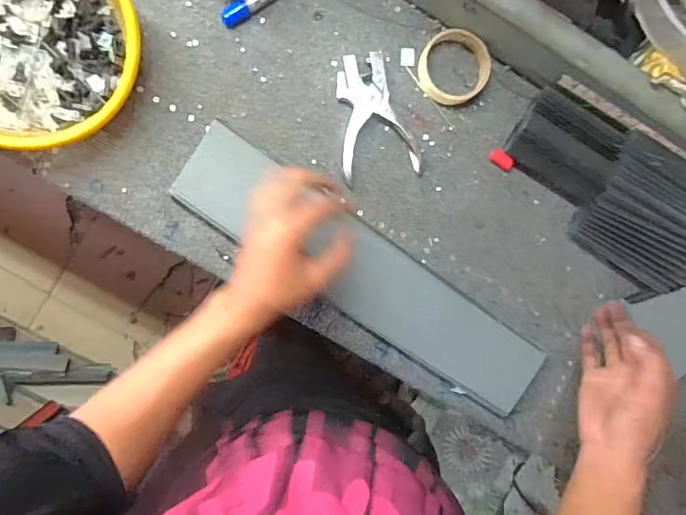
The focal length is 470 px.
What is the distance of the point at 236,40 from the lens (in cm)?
57.1

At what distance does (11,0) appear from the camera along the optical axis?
1.619 ft

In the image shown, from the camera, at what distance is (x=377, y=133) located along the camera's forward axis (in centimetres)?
58.9

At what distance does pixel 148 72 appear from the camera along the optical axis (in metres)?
0.558

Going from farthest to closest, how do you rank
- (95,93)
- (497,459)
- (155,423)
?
(497,459), (95,93), (155,423)

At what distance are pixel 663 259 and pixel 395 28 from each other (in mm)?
454

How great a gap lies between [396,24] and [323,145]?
17.9cm

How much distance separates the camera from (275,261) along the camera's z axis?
0.452 metres

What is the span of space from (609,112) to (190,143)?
51.5cm

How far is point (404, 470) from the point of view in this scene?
1.374 ft

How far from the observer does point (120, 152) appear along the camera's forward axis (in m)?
0.562

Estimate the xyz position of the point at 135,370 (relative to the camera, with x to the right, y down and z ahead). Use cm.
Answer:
(-18.4, 10.0, 41.9)

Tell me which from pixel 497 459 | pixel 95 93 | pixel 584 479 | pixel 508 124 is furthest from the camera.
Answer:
pixel 497 459

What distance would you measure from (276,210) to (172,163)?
0.195 metres

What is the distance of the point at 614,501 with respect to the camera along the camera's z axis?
44.5 cm

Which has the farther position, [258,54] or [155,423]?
[258,54]

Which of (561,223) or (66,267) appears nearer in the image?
(561,223)

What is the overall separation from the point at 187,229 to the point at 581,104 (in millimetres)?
510

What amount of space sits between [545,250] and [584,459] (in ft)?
0.864

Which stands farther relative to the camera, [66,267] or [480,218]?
[66,267]

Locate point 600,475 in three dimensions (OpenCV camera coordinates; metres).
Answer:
(0.250, 0.211, 0.457)

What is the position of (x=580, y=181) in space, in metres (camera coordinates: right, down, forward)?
(0.307, -0.098, 0.609)

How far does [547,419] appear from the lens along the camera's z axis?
0.637m
